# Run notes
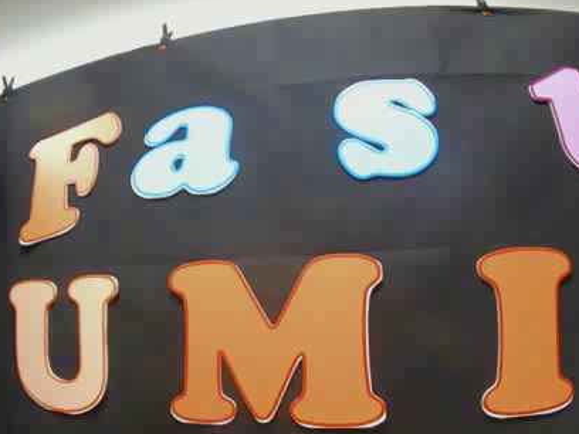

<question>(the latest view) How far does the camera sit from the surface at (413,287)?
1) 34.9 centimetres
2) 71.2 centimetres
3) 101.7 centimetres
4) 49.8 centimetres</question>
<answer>2) 71.2 centimetres</answer>
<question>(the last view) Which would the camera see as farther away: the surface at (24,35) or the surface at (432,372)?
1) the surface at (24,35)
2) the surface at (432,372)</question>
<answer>1) the surface at (24,35)</answer>
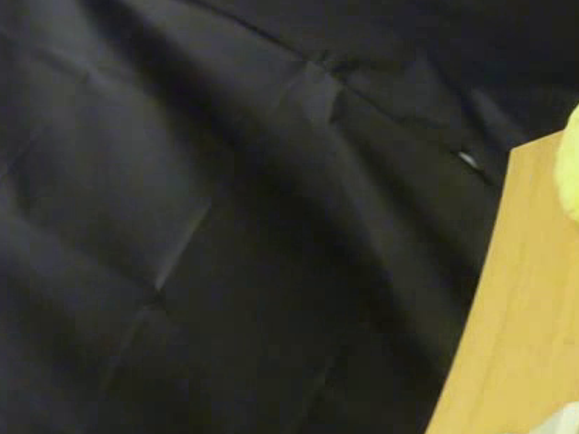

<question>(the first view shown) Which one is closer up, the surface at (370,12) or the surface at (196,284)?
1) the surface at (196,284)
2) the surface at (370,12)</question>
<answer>1) the surface at (196,284)</answer>
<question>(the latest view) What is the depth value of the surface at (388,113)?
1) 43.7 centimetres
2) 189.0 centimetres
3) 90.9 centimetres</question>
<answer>3) 90.9 centimetres</answer>
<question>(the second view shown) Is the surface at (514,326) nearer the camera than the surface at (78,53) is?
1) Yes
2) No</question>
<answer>1) Yes</answer>
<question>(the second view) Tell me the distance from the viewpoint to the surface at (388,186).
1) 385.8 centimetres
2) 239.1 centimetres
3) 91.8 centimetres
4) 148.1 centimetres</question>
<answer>3) 91.8 centimetres</answer>
